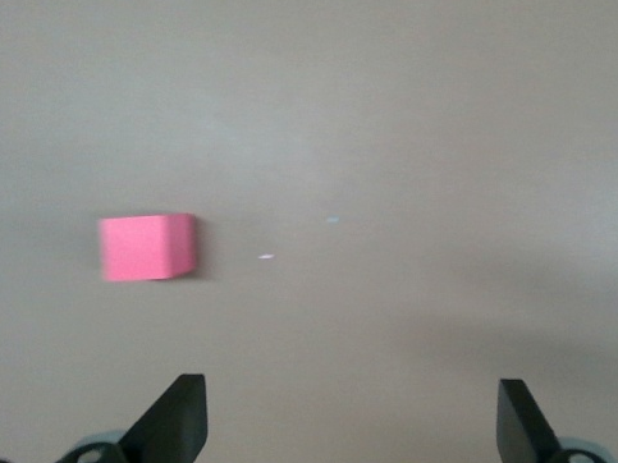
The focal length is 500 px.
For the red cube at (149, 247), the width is 2.4 inches.
